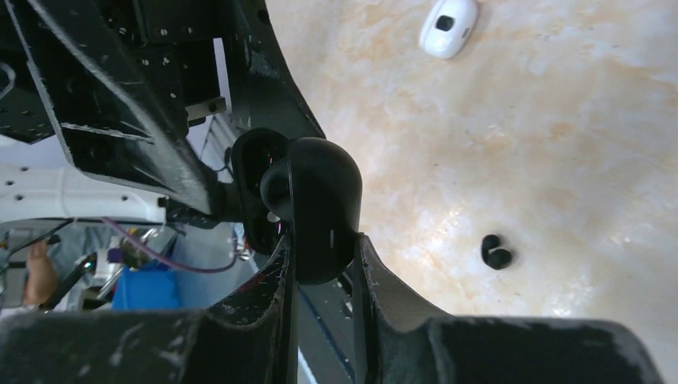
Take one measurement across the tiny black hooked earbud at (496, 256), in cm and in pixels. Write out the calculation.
Actual size ~ 2.7 cm
Edge pixels: (483, 239), (505, 267)
Size in pixels = sqrt((505 - 483)**2 + (267 - 239)**2) = 36 px
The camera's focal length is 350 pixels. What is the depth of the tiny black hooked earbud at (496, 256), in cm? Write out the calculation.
Depth = focal length * actual size / size in pixels = 350 * 2.7 / 36 = 26.3 cm
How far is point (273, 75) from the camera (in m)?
0.175
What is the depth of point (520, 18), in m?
0.277
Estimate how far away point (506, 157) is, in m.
0.275
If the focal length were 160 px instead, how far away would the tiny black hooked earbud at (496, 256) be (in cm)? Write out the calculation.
Depth = focal length * actual size / size in pixels = 160 * 2.7 / 36 = 12.0 cm
